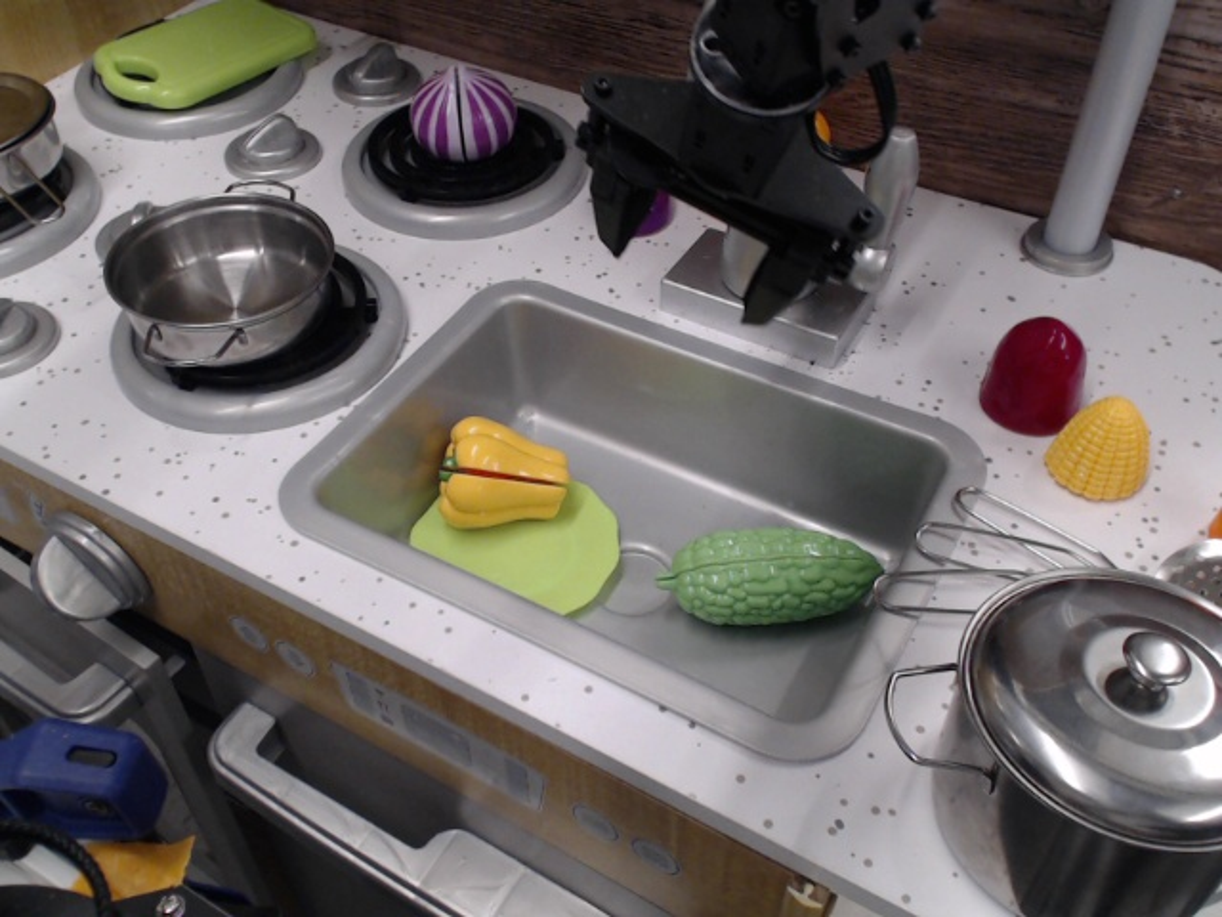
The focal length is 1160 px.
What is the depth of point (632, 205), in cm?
39.5
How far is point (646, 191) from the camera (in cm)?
40.7
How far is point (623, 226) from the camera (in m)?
0.40
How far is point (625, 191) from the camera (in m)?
0.38
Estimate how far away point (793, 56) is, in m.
0.29
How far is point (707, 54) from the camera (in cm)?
31.5
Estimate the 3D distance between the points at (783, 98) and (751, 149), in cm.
2.5
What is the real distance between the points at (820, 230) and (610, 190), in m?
0.07
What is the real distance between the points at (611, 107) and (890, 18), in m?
0.10
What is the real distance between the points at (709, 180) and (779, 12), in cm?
7.8
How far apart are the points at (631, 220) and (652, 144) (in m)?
0.05
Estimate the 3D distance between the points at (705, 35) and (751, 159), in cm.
3.9
